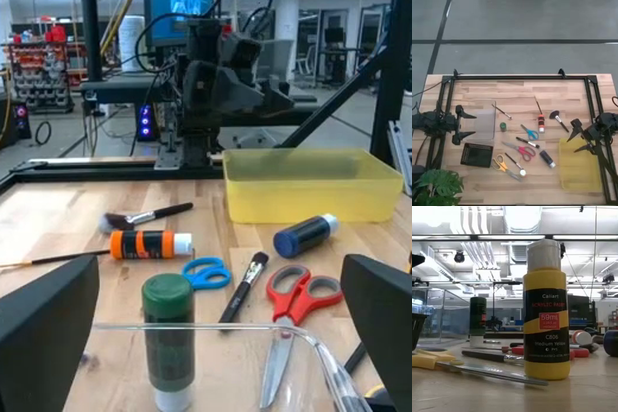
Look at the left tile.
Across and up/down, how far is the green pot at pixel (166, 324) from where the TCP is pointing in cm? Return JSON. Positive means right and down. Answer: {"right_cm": -2.4, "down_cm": 10.1}
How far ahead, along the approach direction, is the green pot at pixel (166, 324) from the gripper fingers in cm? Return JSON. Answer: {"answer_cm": 10.6}
